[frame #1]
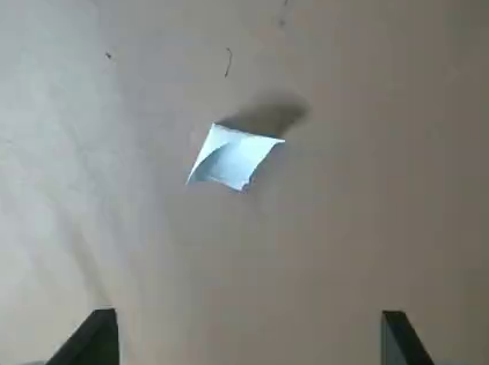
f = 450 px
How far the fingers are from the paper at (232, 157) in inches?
7.8
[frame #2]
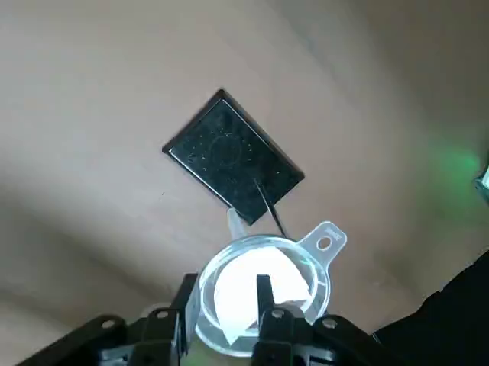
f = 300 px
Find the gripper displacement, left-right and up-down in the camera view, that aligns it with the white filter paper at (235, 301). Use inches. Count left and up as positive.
-0.1, -0.7
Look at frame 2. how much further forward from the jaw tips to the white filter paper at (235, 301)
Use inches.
0.8
